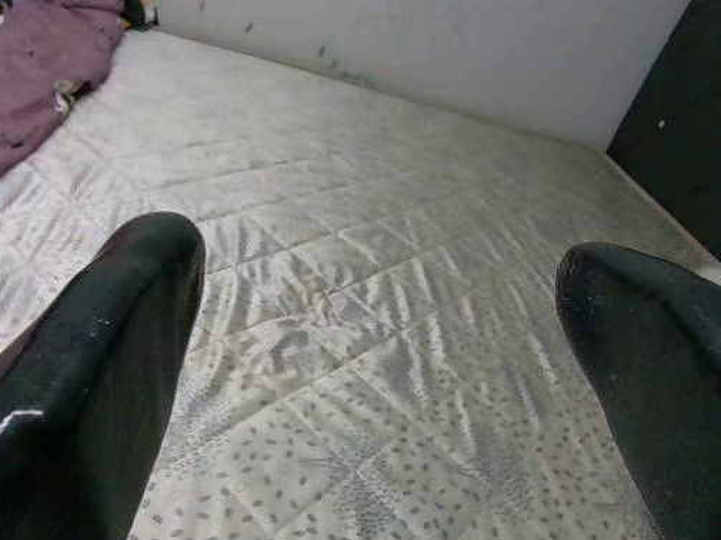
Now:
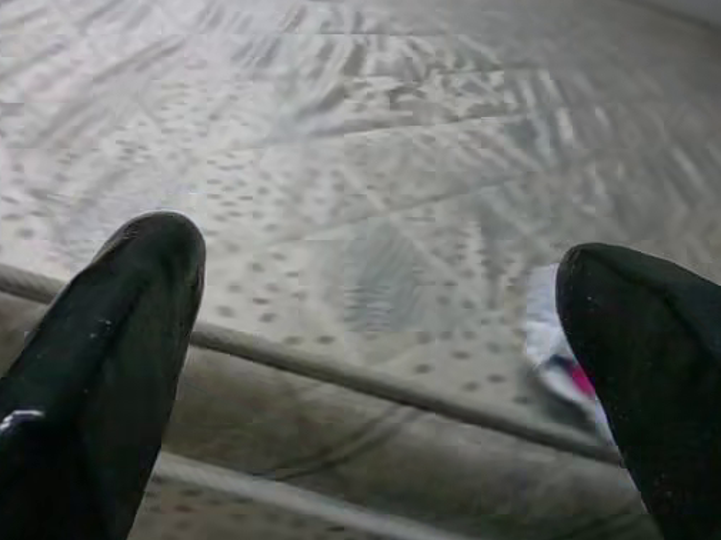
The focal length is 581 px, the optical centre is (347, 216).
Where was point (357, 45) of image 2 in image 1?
[242, 280]
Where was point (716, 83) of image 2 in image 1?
[569, 225]
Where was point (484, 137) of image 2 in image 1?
[362, 387]
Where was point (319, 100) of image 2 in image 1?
[207, 383]
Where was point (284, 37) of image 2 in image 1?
hidden
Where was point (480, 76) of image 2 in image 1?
[358, 291]
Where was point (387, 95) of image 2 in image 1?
[272, 353]
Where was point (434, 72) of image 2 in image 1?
[316, 300]
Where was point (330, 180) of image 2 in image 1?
[220, 503]
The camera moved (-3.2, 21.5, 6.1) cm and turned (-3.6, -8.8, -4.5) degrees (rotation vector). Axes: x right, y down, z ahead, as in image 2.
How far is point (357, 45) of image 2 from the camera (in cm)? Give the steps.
Match in image 1: (242, 280)
Lens distortion: small
Corrected for the turn = (242, 280) rotated by (3.6, 8.8, 4.5) degrees = (329, 238)
Disparity in y = 238 - 45 = 193 px
Pixels from centre = 238 - 216 = 22 px
Depth = (focal length · move down - pixels from centre · move ahead) / disparity = (581 · 21.5 - 22 · 6.1) / 193 = (12491.5 - 134.2) / 193 = 12357.3 / 193 = 64.0 cm
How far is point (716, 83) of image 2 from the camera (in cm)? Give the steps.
Match in image 1: (569, 225)
Lens distortion: small
Corrected for the turn = (569, 225) rotated by (3.6, 8.8, 4.5) degrees = (678, 210)
Disparity in y = 210 - 83 = 127 px
Pixels from centre = 210 - 216 = -6 px
Depth = (focal length · move down - pixels from centre · move ahead) / disparity = (581 · 21.5 - (-6) · 6.1) / 127 = (12491.5 - (-36.6)) / 127 = 12528.1 / 127 = 98.6 cm
